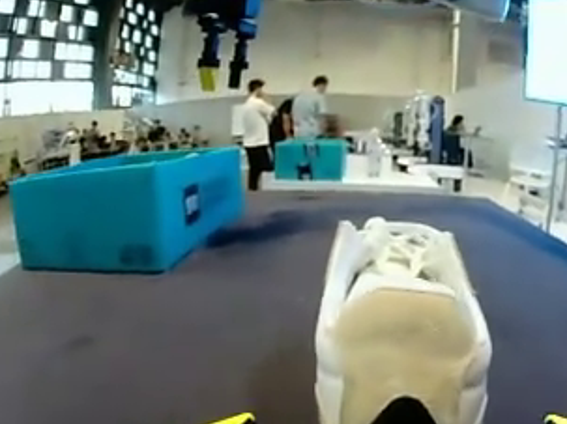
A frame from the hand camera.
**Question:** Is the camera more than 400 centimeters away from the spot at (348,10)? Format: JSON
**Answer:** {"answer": true}

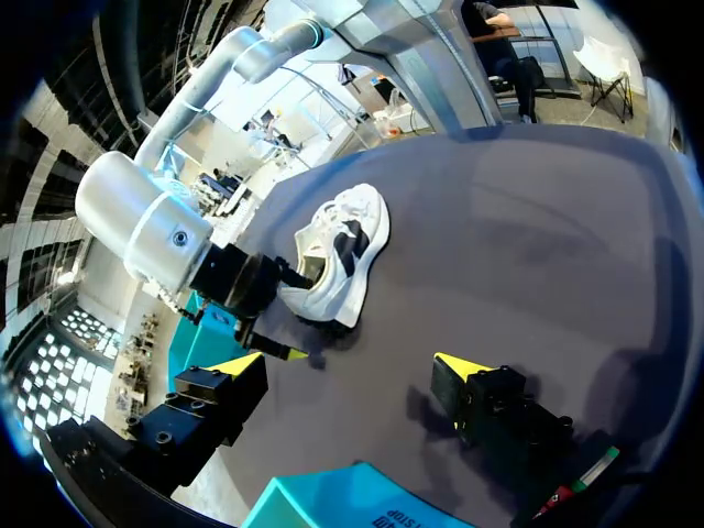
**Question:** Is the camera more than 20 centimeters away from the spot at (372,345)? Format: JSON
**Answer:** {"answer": true}

